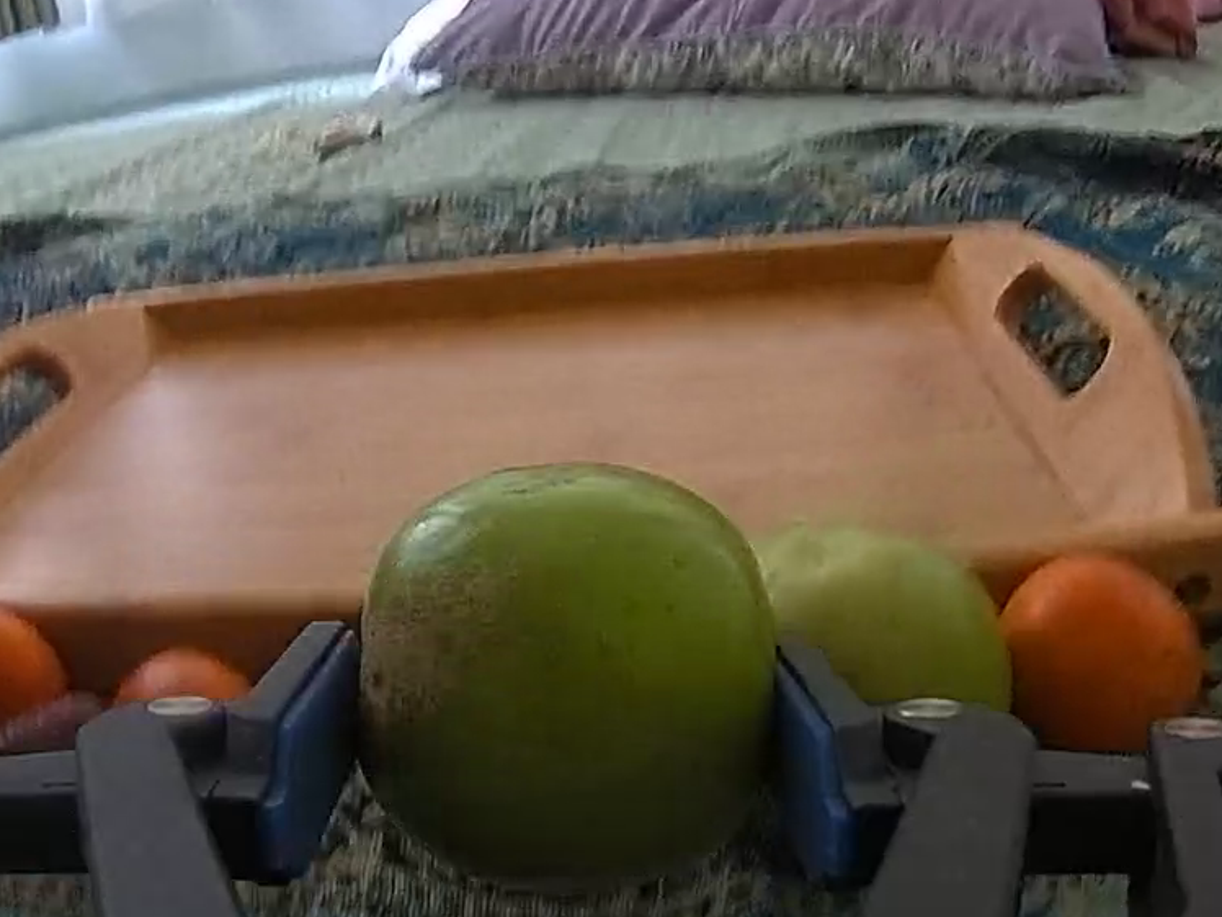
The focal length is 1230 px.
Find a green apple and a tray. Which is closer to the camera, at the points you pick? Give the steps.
Green apple: at (566, 667), depth ≈ 10.9 cm
Tray: at (507, 425), depth ≈ 35.9 cm
Depths: 10.9 < 35.9
Closer: green apple
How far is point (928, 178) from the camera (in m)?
0.64
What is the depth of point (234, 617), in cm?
23.7
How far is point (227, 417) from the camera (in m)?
0.39
